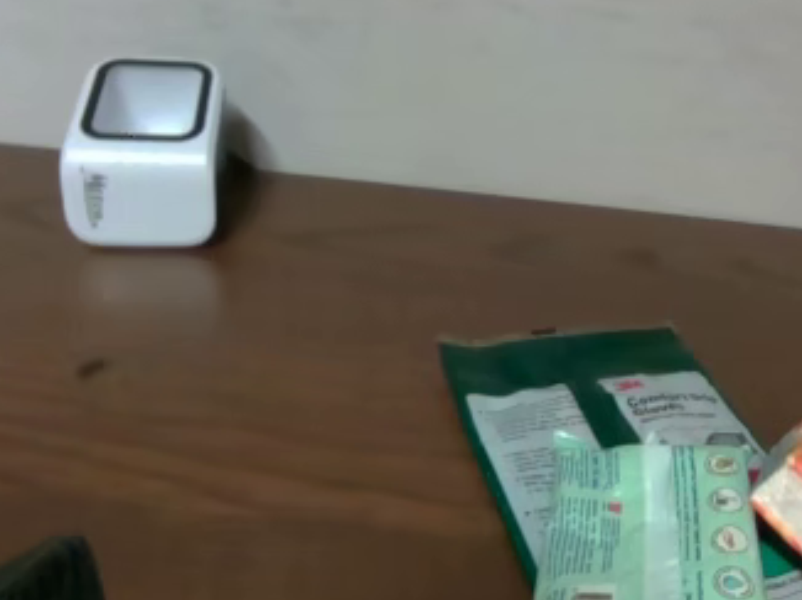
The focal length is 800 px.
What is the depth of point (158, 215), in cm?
48.4
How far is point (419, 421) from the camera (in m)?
0.378
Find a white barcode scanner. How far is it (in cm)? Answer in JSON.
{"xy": [143, 151], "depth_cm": 47.0}
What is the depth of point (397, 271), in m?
0.500
